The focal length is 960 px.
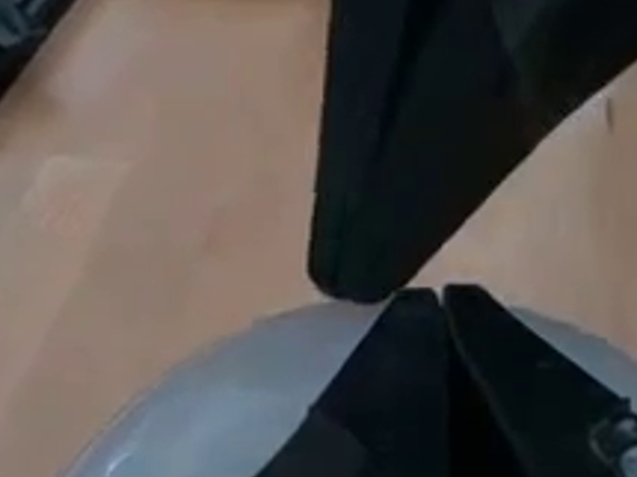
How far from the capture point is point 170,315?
0.368 metres

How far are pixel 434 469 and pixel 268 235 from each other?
0.333 m

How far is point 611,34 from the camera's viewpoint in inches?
5.24

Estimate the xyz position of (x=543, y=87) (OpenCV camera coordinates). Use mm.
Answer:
(31, -21, 130)

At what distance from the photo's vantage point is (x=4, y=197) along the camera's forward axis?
0.421 metres

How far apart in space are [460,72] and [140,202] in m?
0.305

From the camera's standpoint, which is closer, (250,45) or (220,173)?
(220,173)

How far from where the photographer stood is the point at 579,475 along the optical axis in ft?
0.216

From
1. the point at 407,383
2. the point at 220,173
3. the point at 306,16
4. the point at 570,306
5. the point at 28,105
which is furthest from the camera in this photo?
the point at 306,16

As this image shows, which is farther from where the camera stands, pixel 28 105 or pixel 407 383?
pixel 28 105

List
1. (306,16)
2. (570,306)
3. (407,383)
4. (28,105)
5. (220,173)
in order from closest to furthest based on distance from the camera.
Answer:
(407,383)
(570,306)
(220,173)
(28,105)
(306,16)

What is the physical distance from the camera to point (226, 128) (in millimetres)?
453

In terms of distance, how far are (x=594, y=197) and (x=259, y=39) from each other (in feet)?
0.659

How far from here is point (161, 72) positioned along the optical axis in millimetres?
491

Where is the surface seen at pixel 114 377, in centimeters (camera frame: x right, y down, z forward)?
(-7.2, 4.9, 34.8)

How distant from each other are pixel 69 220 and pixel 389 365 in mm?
344

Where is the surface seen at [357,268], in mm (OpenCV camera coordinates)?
(5, 4, 127)

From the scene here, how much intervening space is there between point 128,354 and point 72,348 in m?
0.022

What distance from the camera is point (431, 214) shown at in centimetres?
12.8

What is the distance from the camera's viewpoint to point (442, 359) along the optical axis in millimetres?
86

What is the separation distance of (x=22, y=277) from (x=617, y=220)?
244 mm

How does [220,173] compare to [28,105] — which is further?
[28,105]

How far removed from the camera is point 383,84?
0.130 m
